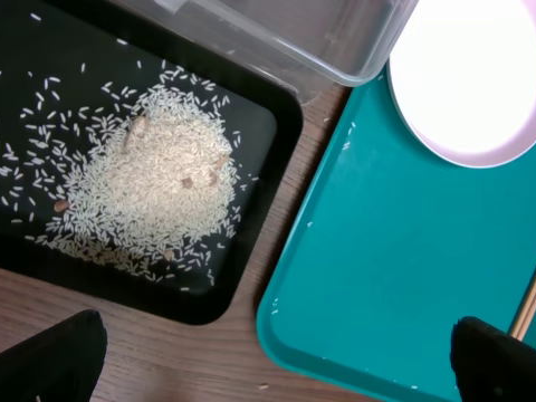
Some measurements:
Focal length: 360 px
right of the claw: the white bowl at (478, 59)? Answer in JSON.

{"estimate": true}

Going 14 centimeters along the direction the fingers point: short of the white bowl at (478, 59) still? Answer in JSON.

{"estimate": true}

